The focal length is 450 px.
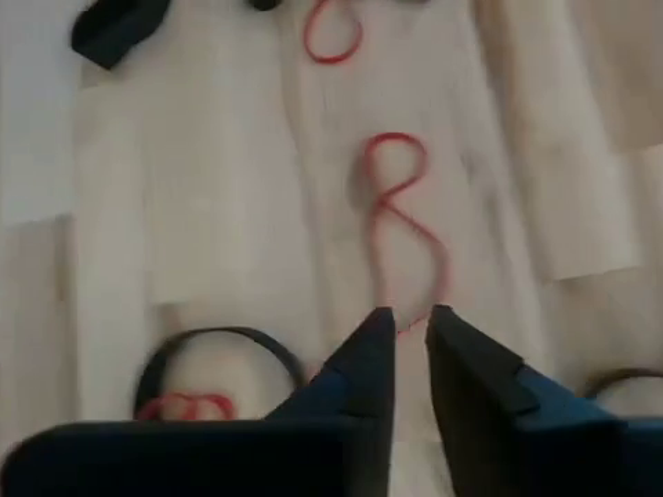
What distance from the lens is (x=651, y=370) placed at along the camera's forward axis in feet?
0.547

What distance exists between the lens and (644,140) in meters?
0.180

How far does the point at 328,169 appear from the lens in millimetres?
215

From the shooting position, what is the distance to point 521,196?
0.190 metres

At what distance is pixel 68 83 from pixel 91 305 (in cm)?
12.6

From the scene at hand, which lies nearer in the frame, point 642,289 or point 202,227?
point 642,289

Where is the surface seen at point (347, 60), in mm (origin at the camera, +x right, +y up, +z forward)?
(8, 93, 221)

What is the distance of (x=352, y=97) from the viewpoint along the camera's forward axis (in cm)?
21.7

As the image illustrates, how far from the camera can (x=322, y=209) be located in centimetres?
21.2

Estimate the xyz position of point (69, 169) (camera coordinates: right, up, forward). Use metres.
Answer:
(-0.139, 0.042, 0.251)

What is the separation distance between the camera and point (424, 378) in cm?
18.9

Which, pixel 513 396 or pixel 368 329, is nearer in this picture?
pixel 513 396

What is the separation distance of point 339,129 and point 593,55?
0.395 feet

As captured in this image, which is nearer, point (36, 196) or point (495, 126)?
point (495, 126)

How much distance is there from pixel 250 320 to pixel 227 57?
0.137m

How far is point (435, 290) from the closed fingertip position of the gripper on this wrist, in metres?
0.089

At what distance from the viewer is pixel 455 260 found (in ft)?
0.633

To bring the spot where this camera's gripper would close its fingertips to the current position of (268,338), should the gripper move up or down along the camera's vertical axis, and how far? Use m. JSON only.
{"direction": "down", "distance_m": 0.022}

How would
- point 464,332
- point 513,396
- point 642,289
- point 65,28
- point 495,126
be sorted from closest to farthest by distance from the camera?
point 513,396 < point 464,332 < point 642,289 < point 495,126 < point 65,28

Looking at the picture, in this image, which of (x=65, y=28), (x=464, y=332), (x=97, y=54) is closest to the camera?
(x=464, y=332)

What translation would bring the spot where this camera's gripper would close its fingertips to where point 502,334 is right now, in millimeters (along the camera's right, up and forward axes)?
(51, -18, 76)

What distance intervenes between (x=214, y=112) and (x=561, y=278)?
0.184 m

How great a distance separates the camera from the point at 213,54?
241 millimetres

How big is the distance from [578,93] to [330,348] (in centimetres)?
15.9

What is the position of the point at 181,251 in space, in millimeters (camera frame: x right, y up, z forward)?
(-73, -2, 227)

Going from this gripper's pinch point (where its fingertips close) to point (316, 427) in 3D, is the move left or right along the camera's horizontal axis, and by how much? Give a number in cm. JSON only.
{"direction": "left", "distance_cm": 2.2}

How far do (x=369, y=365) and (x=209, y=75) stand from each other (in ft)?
0.693
